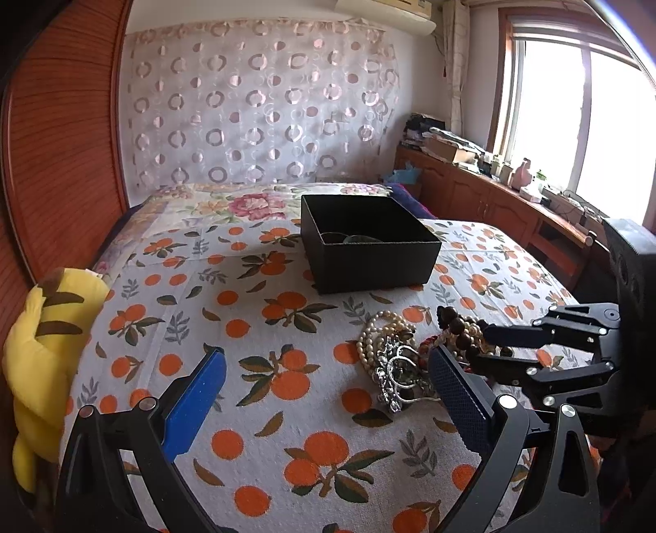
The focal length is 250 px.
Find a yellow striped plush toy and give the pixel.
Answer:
(45, 349)

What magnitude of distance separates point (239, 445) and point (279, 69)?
2164 mm

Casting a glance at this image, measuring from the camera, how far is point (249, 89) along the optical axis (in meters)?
1.46

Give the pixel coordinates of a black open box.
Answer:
(369, 242)

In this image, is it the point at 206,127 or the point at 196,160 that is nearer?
the point at 206,127

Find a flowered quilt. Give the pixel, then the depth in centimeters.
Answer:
(246, 201), 111.5 centimeters

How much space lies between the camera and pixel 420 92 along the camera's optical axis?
5.758 feet

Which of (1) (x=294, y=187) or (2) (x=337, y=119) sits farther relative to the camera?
(2) (x=337, y=119)

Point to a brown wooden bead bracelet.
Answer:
[459, 328]

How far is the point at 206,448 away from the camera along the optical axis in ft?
0.39

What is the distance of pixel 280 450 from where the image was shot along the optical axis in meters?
0.13

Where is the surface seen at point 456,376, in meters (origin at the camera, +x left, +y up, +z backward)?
(-0.049, -0.037, -0.082)

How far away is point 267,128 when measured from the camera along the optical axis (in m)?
1.70

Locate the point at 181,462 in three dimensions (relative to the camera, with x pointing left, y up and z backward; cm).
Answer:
(9.1, -11.4, -10.7)

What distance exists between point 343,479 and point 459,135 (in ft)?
7.86

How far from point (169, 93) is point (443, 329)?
2223 millimetres

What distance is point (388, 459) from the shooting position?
0.415 ft

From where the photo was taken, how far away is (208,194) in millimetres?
1143

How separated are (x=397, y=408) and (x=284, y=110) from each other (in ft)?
6.86

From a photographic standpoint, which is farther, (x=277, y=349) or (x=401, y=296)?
(x=401, y=296)

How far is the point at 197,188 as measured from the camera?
115.5 centimetres
